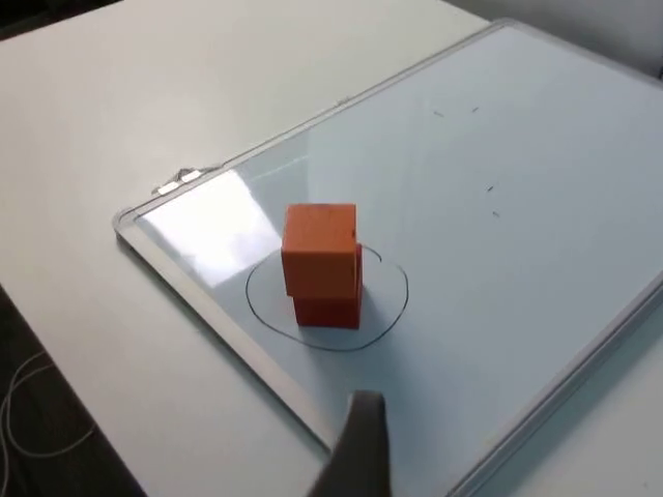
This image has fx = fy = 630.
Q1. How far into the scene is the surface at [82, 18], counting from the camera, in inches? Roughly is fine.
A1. 34

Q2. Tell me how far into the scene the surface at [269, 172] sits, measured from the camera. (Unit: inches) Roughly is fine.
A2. 25

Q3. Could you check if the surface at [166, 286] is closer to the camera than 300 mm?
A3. No.

